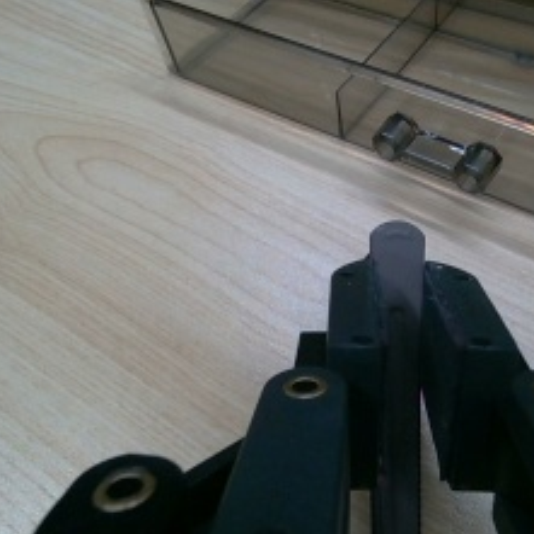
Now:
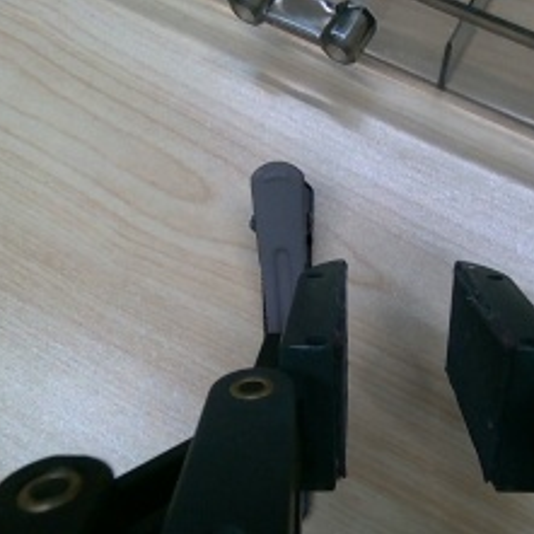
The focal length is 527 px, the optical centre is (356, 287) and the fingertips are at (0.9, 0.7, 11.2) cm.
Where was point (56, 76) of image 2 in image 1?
[208, 197]
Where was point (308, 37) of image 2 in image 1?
[441, 169]
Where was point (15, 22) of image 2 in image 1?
[179, 157]
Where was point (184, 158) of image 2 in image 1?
[316, 266]
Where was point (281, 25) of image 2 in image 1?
[416, 159]
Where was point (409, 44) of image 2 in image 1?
[522, 186]
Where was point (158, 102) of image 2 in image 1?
[296, 221]
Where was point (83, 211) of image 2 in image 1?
[217, 306]
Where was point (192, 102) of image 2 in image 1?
[326, 222]
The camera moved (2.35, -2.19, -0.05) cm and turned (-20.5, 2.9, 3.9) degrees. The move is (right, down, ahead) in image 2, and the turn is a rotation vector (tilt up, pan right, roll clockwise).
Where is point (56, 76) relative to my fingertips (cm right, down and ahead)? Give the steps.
Same point in image 1: (208, 197)
Lens distortion: small
Corrected for the turn = (208, 197) rotated by (20.5, -2.9, -3.9) degrees = (142, -9)
Disparity in x = 142 - 56 = 86 px
Pixels from centre = 142 - 356 = -214 px
Depth = (focal length × move right - pixels from centre × move ahead) / disparity = (527 × 2.35 - (-214) × (-0.05)) / 86 = (1238.45 - 10.7) / 86 = 1227.75 / 86 = 14.3 cm
Right of the camera = (x - centre x) × depth / focal length = (56 - 356) × 14.3 / 527 = -8.1 cm
Down from the camera = (y - centre y) × depth / focal length = (76 - 287) × 14.3 / 527 = -5.7 cm
Offset = (right, down, depth) - fingertips = (-8.1, -5.7, 14.3) - (0.9, 0.7, 11.2) = (-9.0, -6.4, 3.1) cm
Is that point where the fingertips would close? no
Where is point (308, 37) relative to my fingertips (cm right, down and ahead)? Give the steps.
Same point in image 1: (441, 169)
Lens distortion: small
Corrected for the turn = (441, 169) rotated by (20.5, -2.9, -3.9) degrees = (409, -61)
Disparity in x = 409 - 308 = 101 px
Pixels from centre = 409 - 356 = 53 px
Depth = (focal length × move right - pixels from centre × move ahead) / disparity = (527 × 2.35 - 53 × (-0.05)) / 101 = (1238.45 - (-2.65)) / 101 = 1241.1 / 101 = 12.3 cm
Right of the camera = (x - centre x) × depth / focal length = (308 - 356) × 12.3 / 527 = -1.1 cm
Down from the camera = (y - centre y) × depth / focal length = (37 - 287) × 12.3 / 527 = -5.8 cm
Offset = (right, down, depth) - fingertips = (-1.1, -5.8, 12.3) - (0.9, 0.7, 11.2) = (-2.0, -6.5, 1.1) cm
Is that point where the fingertips would close? no
